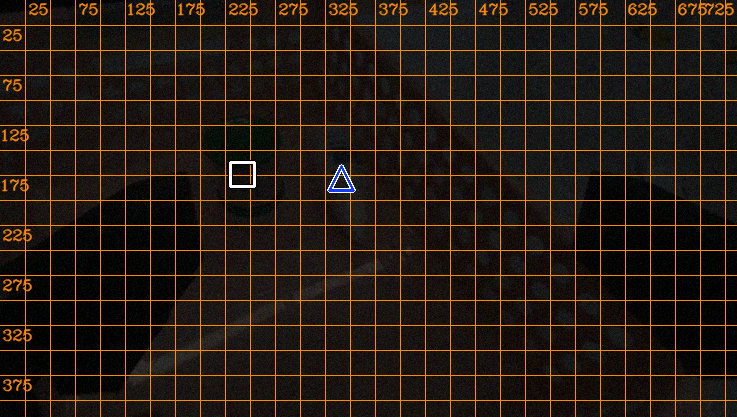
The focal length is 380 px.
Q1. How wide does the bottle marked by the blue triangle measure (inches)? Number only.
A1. 1.2

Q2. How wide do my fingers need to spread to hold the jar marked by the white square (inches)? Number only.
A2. 1.2

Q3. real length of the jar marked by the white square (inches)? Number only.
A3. 2.5

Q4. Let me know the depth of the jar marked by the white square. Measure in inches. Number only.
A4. 7.4

